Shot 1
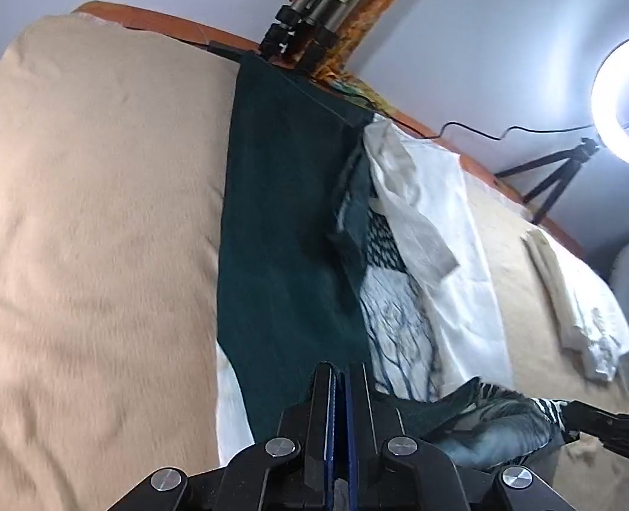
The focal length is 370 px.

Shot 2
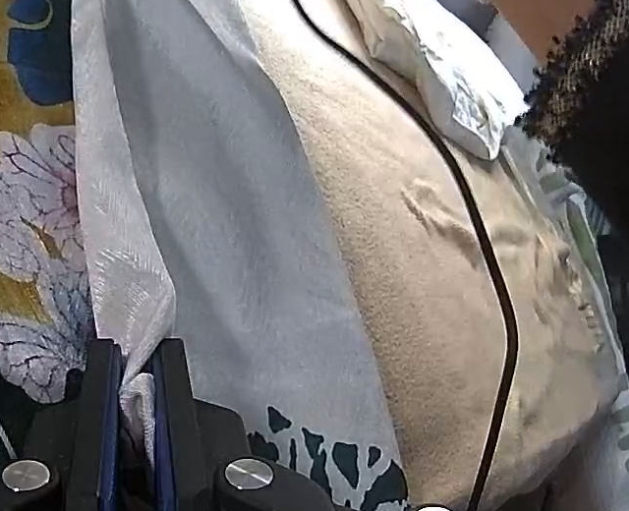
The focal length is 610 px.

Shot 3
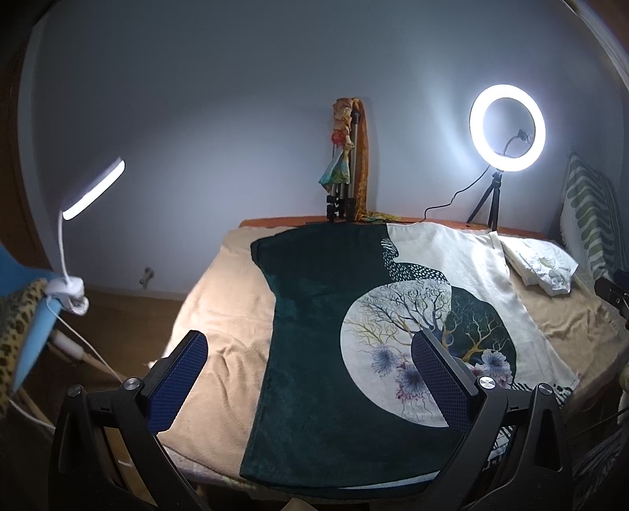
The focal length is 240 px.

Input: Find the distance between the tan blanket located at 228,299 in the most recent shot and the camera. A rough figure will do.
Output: Approx. 374 millimetres
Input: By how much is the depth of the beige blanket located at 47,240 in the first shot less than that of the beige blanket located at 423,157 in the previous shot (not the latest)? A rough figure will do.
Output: 209 millimetres
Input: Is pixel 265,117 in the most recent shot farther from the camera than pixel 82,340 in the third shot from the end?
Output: Yes
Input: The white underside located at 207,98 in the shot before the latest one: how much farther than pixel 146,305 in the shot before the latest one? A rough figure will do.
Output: Approx. 60 millimetres
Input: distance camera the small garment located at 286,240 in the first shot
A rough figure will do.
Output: Approx. 236 millimetres
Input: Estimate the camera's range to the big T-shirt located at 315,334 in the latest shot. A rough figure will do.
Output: Approx. 307 millimetres
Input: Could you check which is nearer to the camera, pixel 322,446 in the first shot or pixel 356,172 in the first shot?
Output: Pixel 322,446 in the first shot
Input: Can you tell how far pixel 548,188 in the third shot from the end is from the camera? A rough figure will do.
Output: Approx. 553 millimetres
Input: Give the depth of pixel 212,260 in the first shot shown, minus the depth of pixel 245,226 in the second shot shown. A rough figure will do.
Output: 27 millimetres
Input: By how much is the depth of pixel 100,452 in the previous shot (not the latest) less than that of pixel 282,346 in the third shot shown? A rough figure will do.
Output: 211 millimetres
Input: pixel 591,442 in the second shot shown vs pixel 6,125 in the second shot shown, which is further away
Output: Pixel 591,442 in the second shot shown
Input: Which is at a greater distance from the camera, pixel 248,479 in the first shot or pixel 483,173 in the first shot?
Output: Pixel 483,173 in the first shot
